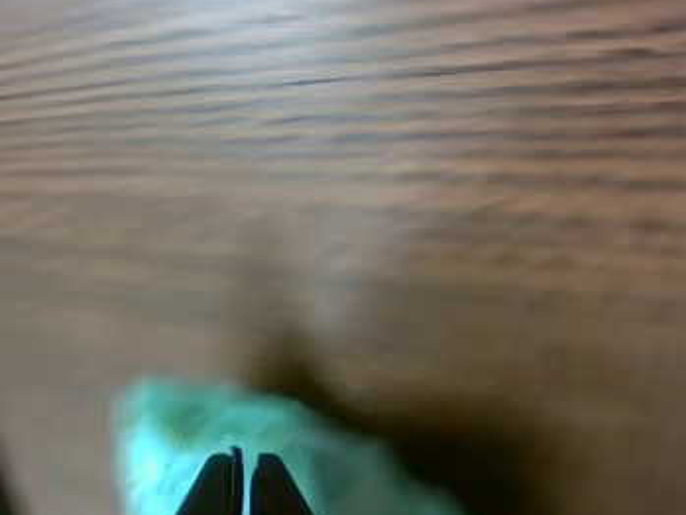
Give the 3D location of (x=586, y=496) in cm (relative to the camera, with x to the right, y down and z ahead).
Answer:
(3.4, 3.4, 9.6)

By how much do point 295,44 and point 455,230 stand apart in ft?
0.110

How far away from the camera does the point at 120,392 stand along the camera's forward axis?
0.138m

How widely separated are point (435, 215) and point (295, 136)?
0.023 metres

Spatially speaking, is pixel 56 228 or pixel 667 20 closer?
pixel 667 20

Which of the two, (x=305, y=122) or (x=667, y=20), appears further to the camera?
(x=305, y=122)

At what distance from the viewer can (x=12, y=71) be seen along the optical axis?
0.115 metres

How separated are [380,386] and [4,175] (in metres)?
0.090

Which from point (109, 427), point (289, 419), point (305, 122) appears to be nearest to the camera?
point (305, 122)

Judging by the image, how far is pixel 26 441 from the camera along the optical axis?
0.556ft

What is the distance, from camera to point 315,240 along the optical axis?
99 millimetres

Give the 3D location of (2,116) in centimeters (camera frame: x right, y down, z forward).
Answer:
(-6.9, -2.9, 12.1)

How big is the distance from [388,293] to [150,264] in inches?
1.89

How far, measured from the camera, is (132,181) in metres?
0.112

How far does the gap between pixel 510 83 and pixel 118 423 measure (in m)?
0.114

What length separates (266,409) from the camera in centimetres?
11.6

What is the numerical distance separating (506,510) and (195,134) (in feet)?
0.251

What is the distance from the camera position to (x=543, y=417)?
9.4 centimetres

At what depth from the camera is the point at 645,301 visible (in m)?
0.082

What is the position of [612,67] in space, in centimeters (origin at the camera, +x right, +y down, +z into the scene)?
(2.9, -2.1, 7.3)

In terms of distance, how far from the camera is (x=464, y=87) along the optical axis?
8.1 cm

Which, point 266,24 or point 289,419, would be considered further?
point 289,419

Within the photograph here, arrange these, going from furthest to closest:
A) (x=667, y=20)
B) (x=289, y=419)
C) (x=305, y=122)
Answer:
(x=289, y=419)
(x=305, y=122)
(x=667, y=20)
